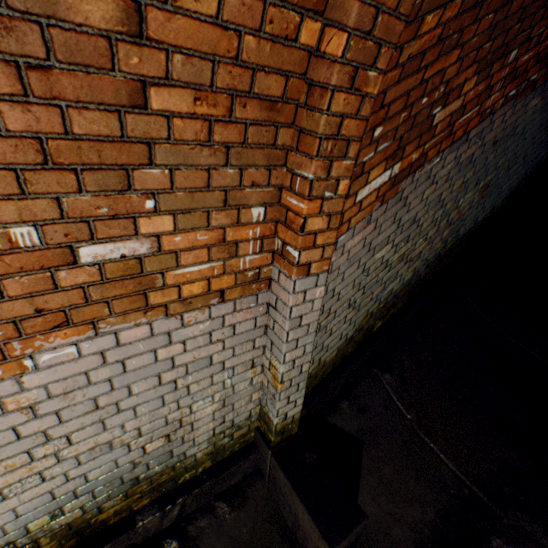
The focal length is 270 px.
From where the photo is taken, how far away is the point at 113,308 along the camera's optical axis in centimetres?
124

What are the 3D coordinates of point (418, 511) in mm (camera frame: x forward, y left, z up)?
(2182, -1149, -1892)

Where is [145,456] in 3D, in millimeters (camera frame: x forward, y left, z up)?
(1786, 834, -1192)

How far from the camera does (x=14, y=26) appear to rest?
0.68 meters

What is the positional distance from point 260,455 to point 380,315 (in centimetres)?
172

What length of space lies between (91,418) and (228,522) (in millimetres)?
1524

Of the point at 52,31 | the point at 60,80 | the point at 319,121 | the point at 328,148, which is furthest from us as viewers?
the point at 328,148

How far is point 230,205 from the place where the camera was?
131cm

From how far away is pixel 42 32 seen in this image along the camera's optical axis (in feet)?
2.33

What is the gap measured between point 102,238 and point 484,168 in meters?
3.30

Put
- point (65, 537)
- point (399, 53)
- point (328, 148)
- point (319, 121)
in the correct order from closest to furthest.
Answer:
point (319, 121), point (328, 148), point (399, 53), point (65, 537)

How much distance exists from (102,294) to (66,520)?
1.54 m

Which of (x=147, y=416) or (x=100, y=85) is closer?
(x=100, y=85)

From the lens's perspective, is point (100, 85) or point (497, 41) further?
point (497, 41)

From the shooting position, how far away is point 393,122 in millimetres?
1667

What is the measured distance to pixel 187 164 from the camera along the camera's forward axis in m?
1.11

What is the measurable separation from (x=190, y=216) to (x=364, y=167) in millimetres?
1139

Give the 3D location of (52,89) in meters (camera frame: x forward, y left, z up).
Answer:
(0.79, 0.63, 0.53)

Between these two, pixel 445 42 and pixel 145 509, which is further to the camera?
pixel 145 509

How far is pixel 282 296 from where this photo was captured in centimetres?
164

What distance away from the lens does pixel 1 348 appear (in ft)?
3.51

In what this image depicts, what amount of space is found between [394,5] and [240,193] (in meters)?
0.87

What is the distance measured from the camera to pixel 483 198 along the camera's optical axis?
2.98 m
